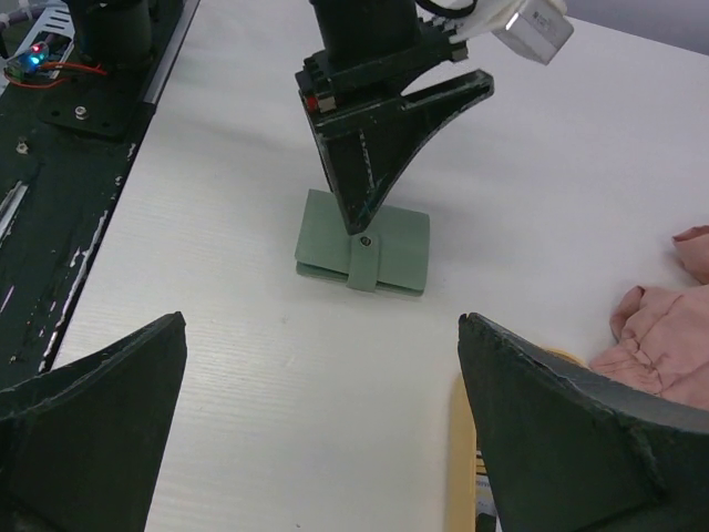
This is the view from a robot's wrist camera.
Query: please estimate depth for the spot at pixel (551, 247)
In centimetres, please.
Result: about 44.7 centimetres
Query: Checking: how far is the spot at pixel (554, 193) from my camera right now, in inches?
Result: about 19.0 inches
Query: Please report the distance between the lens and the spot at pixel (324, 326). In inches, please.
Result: about 14.0 inches
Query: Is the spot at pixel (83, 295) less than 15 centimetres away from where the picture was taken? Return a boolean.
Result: false
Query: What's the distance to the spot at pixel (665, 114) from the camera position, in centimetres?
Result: about 59.2 centimetres
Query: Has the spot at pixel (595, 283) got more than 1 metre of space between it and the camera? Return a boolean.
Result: false
